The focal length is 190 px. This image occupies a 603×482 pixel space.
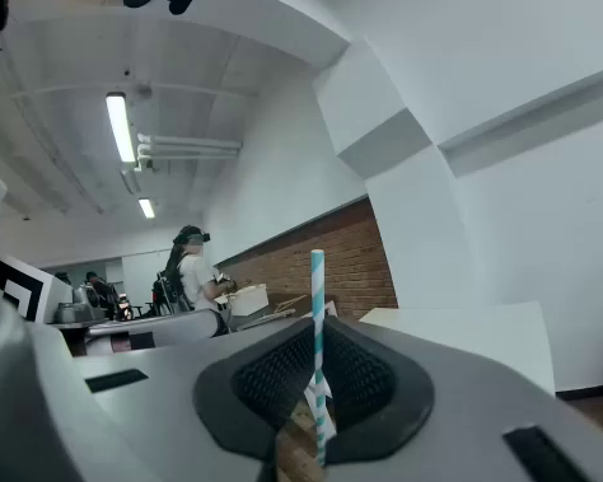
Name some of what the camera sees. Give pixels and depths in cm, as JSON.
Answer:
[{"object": "teal-and-white striped straw", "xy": [318, 335], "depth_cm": 10.5}]

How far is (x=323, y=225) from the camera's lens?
1.56m

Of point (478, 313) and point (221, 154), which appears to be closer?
point (478, 313)

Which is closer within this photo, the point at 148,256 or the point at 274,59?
the point at 274,59

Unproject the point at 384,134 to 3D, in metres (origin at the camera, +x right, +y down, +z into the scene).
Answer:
(0.350, -0.452, 0.690)

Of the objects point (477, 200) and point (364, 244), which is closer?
point (477, 200)

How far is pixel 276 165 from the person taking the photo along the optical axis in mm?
1743

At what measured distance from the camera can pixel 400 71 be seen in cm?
66.7

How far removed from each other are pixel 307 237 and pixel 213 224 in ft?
10.91

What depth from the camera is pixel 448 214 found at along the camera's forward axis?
649mm

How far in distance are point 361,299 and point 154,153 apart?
2788 millimetres

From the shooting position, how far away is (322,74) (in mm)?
845

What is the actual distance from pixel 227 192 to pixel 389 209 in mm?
2876

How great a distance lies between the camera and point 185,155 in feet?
7.28

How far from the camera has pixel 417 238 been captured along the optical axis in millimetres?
776

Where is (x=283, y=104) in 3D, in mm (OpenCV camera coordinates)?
(-196, -1258, 1529)

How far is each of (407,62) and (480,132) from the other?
1.636ft

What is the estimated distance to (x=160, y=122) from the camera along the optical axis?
2024 mm
